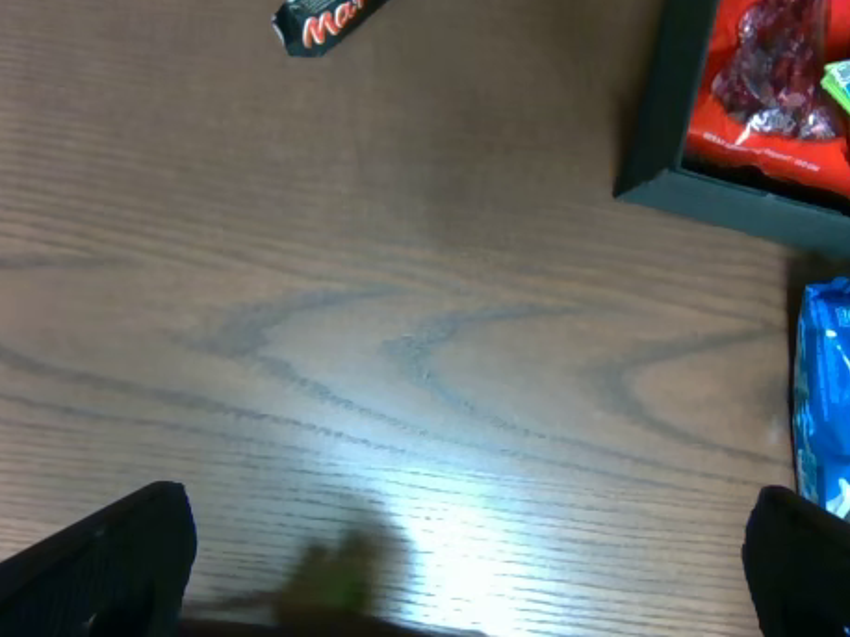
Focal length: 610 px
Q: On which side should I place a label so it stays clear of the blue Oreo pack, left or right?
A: left
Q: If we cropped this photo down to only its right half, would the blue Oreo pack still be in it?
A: yes
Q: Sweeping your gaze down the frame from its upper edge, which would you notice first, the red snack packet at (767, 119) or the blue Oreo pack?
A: the red snack packet
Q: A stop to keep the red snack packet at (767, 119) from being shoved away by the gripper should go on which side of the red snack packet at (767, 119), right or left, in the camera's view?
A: right
